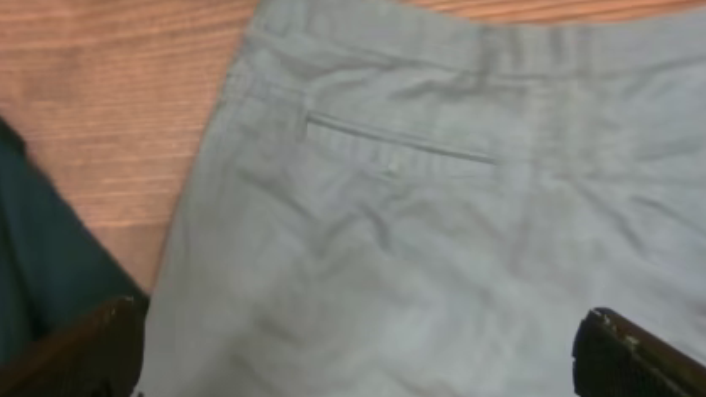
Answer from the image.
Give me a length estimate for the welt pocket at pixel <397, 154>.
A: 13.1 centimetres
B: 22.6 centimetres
A

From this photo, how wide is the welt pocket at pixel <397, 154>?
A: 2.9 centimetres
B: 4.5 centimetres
A

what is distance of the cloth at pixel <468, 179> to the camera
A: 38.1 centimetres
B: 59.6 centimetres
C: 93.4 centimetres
A

